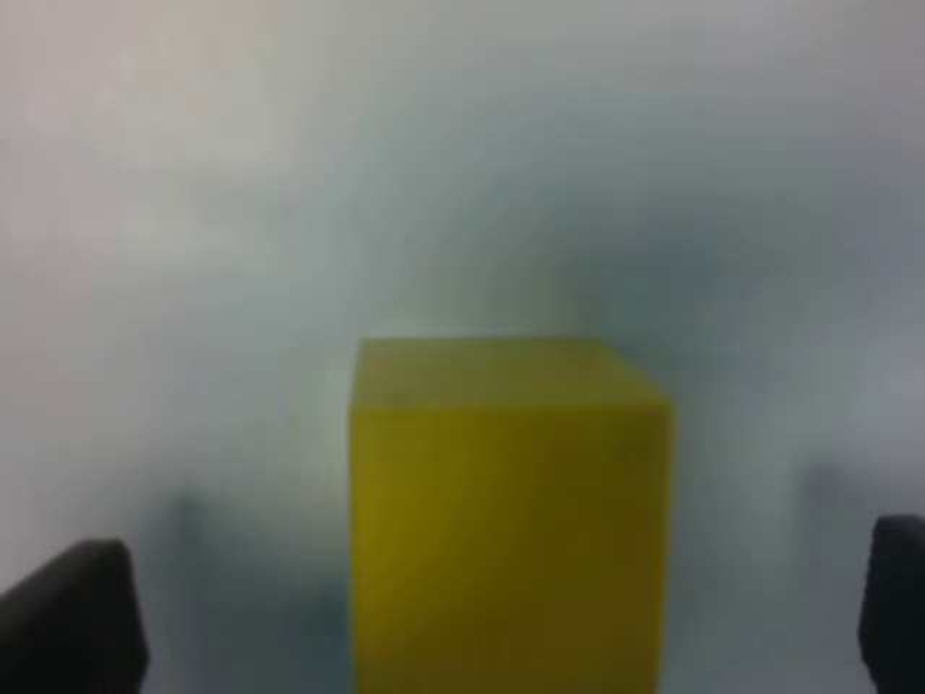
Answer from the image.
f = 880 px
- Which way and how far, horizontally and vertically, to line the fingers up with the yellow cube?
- right by 0.3 cm, then up by 1.7 cm
